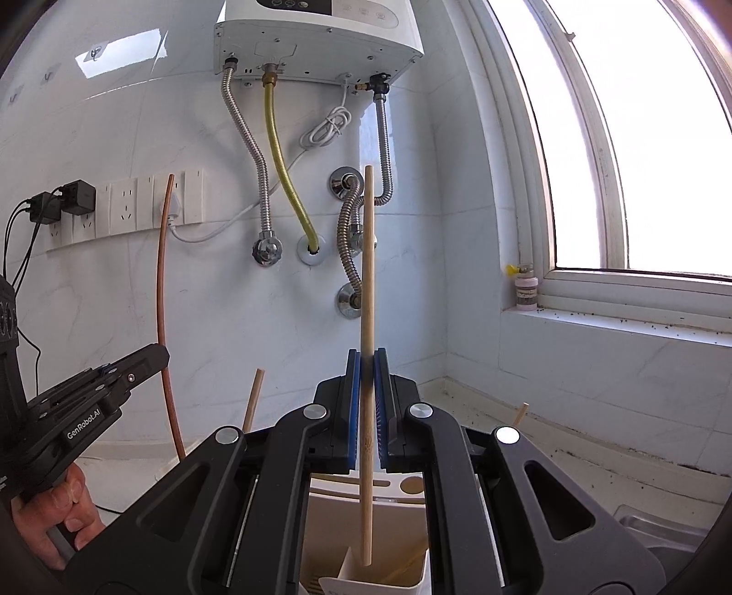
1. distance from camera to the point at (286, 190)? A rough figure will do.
0.39m or so.
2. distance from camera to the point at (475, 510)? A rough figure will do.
0.04m or so.
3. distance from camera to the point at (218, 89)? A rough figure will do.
0.36m or so.
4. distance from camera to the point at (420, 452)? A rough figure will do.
0.07m or so.
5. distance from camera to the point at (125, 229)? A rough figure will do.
0.32m or so.
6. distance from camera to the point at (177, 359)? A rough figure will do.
0.38m or so.
